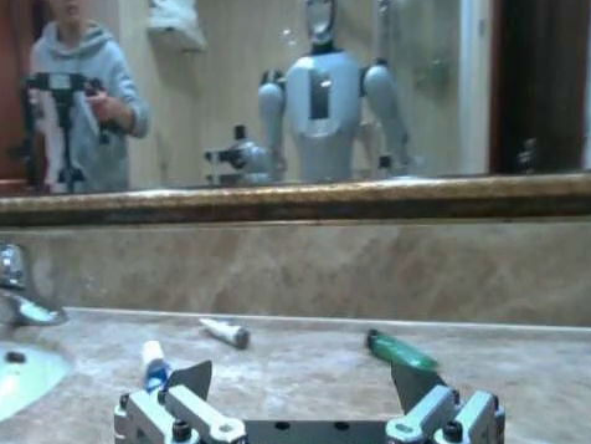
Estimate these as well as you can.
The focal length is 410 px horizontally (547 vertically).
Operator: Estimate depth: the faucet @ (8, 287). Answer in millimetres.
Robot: Approximately 692 mm.
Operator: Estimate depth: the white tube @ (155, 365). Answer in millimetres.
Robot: Approximately 504 mm.
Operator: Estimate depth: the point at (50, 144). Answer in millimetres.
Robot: Approximately 1570 mm.
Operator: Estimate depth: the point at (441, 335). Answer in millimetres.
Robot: Approximately 617 mm.
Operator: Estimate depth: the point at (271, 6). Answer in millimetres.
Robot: Approximately 2840 mm.
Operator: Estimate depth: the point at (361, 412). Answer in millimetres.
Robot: Approximately 444 mm.
